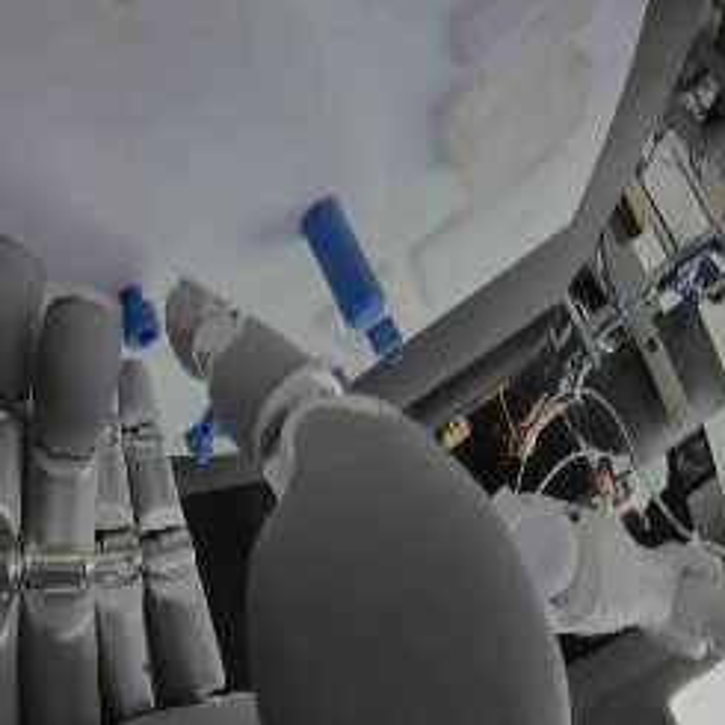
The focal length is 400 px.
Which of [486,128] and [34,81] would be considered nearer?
[34,81]

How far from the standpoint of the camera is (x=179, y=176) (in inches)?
4.11

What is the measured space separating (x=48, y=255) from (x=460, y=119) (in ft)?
0.542

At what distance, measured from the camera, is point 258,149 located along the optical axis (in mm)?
118

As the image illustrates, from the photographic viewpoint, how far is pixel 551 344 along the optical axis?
1.558 metres

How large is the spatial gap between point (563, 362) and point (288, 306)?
152.7cm

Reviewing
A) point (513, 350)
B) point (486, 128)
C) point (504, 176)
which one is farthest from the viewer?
point (513, 350)

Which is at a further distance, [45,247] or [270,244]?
[270,244]

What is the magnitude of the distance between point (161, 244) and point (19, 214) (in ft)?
0.160

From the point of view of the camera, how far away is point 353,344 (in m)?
0.318

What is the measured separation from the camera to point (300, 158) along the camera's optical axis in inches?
5.25

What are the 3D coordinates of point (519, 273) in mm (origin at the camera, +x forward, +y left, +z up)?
(440, -173, 80)

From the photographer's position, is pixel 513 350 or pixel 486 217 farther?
pixel 513 350

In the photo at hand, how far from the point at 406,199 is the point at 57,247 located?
0.157 metres

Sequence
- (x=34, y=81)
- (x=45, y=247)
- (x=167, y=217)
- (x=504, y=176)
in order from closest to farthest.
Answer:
(x=34, y=81) → (x=45, y=247) → (x=167, y=217) → (x=504, y=176)

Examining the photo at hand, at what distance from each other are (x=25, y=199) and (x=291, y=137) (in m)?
0.081

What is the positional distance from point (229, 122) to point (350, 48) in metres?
0.042

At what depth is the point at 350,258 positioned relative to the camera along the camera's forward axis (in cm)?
14.3

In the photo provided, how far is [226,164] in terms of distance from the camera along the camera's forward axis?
0.114 meters

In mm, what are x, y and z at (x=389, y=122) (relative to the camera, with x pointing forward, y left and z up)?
(150, -14, 73)

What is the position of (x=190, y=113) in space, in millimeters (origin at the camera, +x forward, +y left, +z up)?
(93, 40, 55)

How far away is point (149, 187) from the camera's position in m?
0.100

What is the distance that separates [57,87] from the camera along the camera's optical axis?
0.062m
